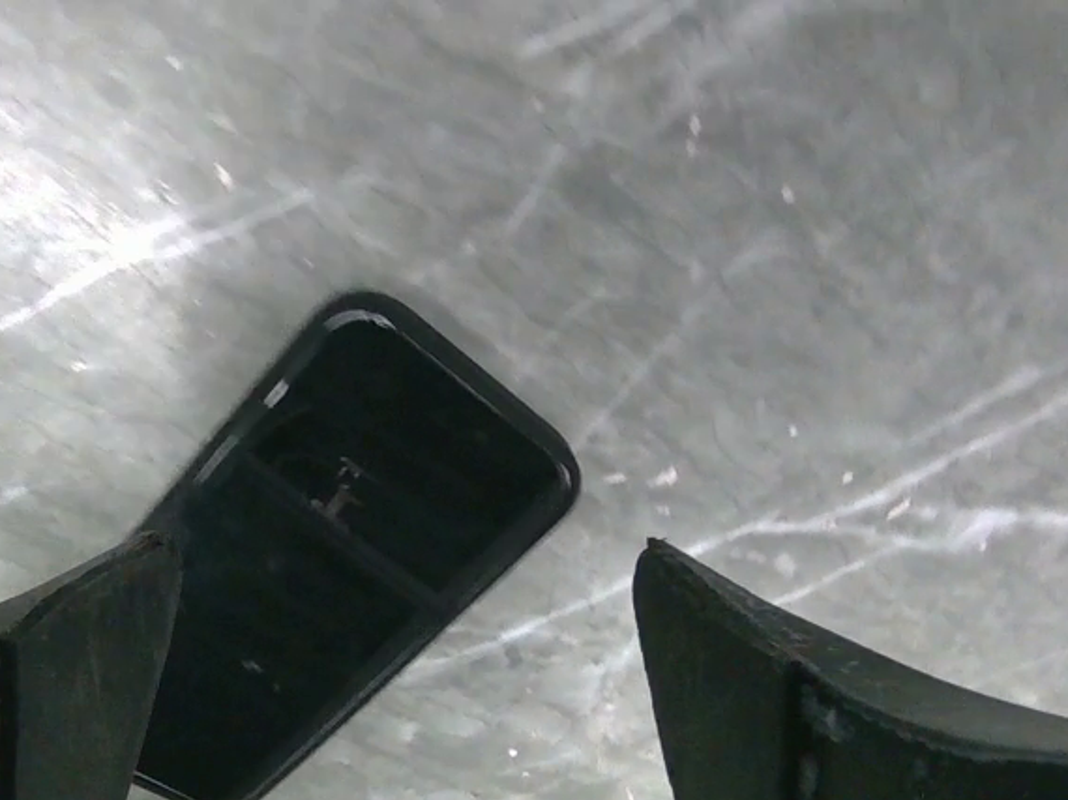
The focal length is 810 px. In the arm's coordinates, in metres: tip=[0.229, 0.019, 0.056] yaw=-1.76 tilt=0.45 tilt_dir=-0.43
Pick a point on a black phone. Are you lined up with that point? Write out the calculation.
Black phone: at (381, 478)
Where the gripper would land: (391, 455)
Offset right in the image ≈ -0.002 m
Offset up in the image ≈ -0.005 m
Image right, in the arm's axes = (cos(yaw), sin(yaw)) = (cos(-1.76), sin(-1.76)) = (-0.188, -0.982)
Image up, in the arm's axes = (-sin(yaw), cos(yaw)) = (0.982, -0.188)
Move = offset right · image right + offset up · image up = -0.002 · (-0.188, -0.982) + (-0.005) · (0.982, -0.188) = (-0.005, 0.003) m
Goal = tip + move = (0.229, 0.019) + (-0.005, 0.003) = (0.224, 0.022) m
Length of the move = √((-0.005)² + 0.003²) = 0.006 m
Lined up (within 0.02 m)? 0.006 < 0.02, so yes
